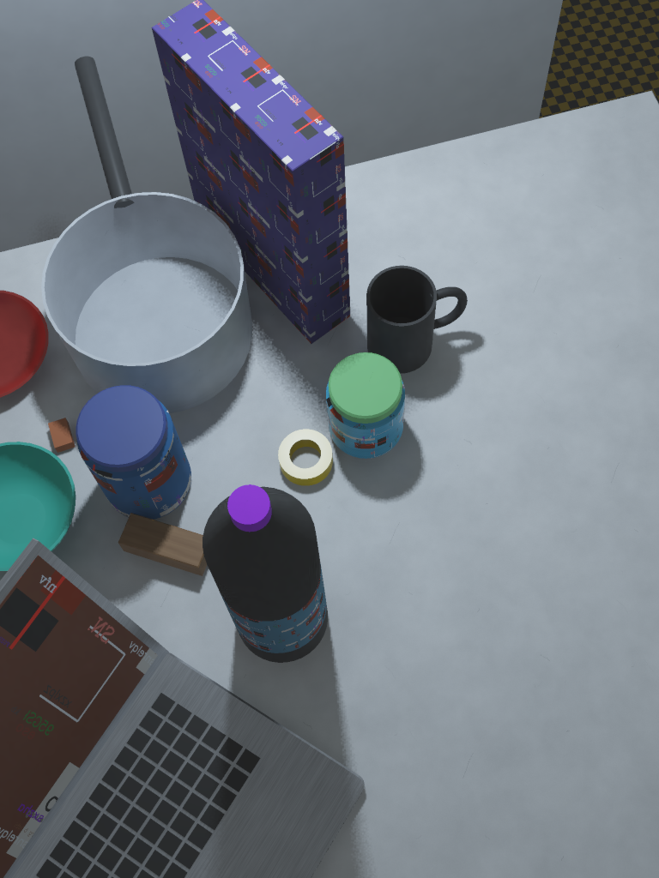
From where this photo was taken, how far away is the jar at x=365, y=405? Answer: 1049 mm.
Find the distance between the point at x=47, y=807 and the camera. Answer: 982 mm.
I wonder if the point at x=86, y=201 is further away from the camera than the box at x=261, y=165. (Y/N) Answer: Y.
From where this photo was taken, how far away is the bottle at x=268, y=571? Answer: 824 mm.
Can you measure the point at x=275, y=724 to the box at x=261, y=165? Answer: 502 mm.
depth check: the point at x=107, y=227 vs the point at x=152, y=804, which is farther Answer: The point at x=107, y=227.
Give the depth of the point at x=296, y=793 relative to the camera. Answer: 992 mm.
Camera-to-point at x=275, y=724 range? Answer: 1017 mm.
